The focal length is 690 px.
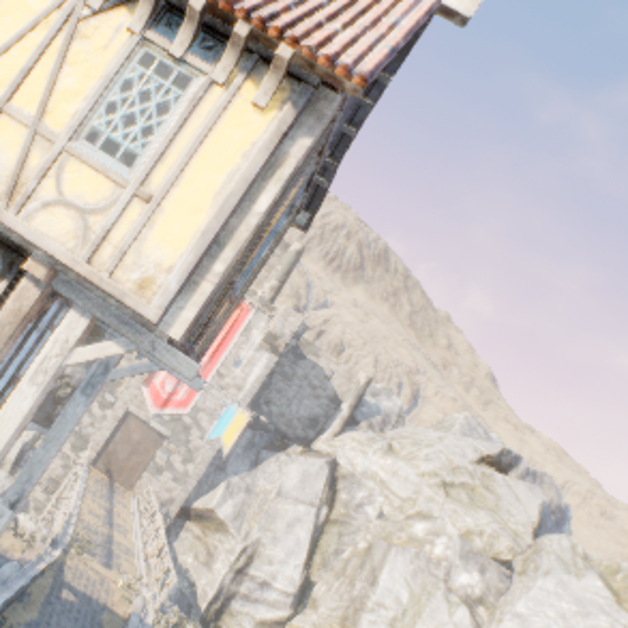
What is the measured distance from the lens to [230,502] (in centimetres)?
4148

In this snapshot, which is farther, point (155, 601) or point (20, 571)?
point (155, 601)

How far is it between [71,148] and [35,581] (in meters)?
16.8

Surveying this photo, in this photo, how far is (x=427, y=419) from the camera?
77.7m

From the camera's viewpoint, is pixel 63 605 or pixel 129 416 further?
pixel 129 416

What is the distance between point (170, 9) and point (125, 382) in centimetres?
3540

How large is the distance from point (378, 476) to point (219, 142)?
39.6m

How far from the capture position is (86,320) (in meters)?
6.80

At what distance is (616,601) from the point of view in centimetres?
3620

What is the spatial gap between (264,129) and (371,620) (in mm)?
34185

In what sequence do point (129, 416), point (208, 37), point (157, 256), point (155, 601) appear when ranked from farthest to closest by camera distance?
1. point (129, 416)
2. point (155, 601)
3. point (208, 37)
4. point (157, 256)

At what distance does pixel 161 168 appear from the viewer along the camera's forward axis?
6.75 meters

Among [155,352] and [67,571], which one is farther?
[67,571]

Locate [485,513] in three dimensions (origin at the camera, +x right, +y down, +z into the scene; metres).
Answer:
(9.45, 11.63, 42.79)

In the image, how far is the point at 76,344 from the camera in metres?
6.78

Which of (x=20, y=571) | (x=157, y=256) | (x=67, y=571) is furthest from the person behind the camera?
(x=67, y=571)

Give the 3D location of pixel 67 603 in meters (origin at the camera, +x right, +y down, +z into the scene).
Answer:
(-7.36, 8.66, 19.31)

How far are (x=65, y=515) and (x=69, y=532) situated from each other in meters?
1.93

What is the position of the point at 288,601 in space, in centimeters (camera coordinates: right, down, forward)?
(-168, 1599, 3851)

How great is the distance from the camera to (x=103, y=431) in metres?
39.6

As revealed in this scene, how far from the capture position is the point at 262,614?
38136 mm

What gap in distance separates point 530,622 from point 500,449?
1617 centimetres

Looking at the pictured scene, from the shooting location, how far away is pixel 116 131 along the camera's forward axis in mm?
6741
